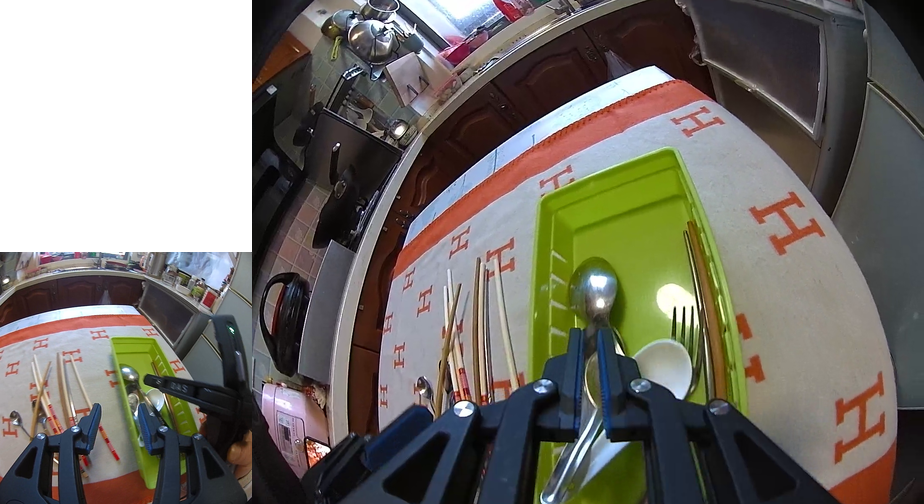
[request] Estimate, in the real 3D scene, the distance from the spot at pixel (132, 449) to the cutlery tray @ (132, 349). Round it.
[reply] Approximately 23 cm.
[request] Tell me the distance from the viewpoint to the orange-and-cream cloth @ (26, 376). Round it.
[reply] Approximately 20 cm.
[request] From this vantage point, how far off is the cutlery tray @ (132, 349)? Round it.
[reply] Approximately 29 cm.
